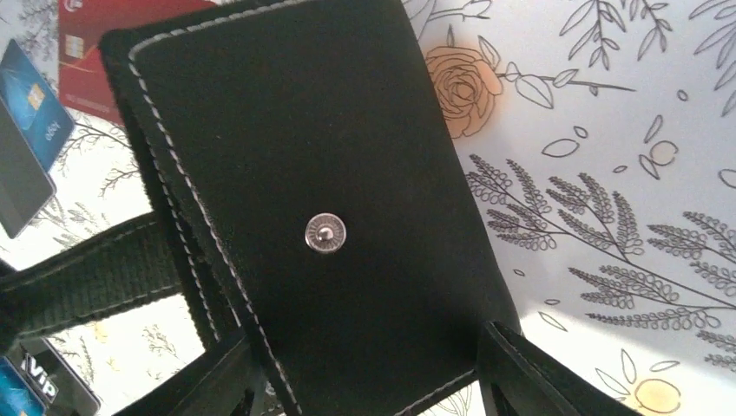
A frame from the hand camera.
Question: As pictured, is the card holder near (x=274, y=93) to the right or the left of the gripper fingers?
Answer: left

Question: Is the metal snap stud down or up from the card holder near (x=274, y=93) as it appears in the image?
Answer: down

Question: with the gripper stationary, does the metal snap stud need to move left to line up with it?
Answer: no

